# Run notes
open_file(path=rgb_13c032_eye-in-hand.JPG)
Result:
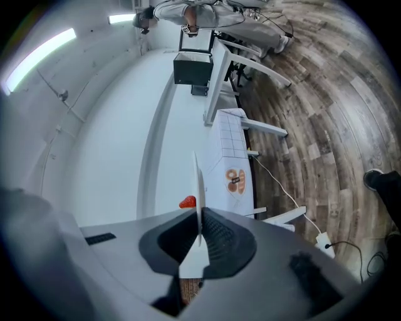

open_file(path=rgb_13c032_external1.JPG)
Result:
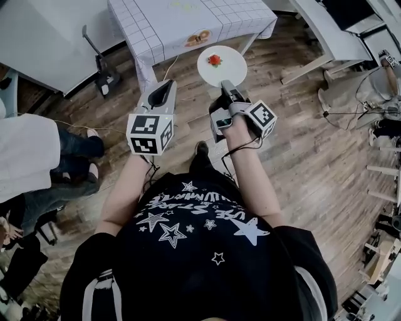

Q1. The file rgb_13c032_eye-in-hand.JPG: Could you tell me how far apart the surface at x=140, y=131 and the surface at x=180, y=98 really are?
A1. Approx. 923 mm.

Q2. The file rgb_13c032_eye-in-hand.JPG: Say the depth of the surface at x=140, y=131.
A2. Approx. 1034 mm.

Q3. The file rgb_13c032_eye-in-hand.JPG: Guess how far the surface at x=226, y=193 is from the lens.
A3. Approx. 422 mm.

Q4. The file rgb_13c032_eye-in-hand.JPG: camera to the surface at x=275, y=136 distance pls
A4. Approx. 879 mm.

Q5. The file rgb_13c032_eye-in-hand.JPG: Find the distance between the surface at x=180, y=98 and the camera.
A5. Approx. 1456 mm.

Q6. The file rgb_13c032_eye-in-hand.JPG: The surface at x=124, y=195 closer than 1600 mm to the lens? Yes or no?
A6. Yes.

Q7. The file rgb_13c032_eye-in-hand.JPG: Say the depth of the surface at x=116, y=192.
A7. Approx. 795 mm.

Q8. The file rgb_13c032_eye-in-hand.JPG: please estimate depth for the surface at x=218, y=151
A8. Approx. 560 mm.

